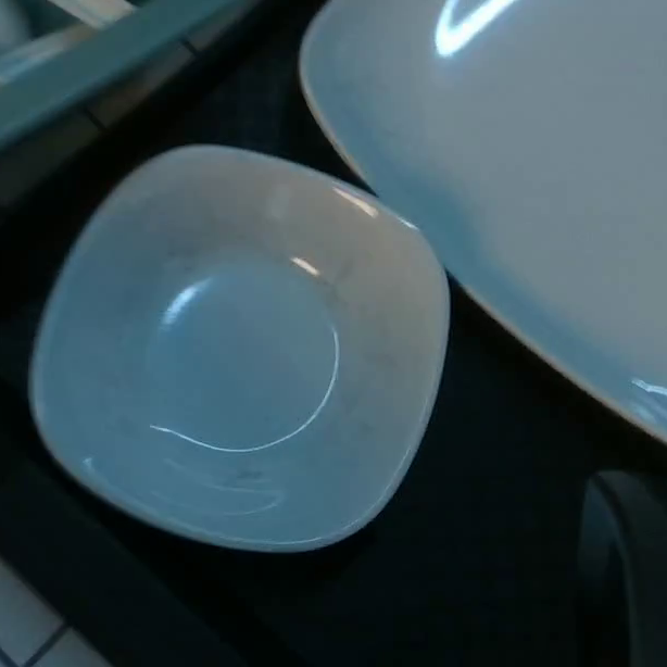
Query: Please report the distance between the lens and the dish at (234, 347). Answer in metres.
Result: Looks like 0.326 m.
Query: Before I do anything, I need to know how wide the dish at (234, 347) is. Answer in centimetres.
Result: That'd be about 12.3 cm.
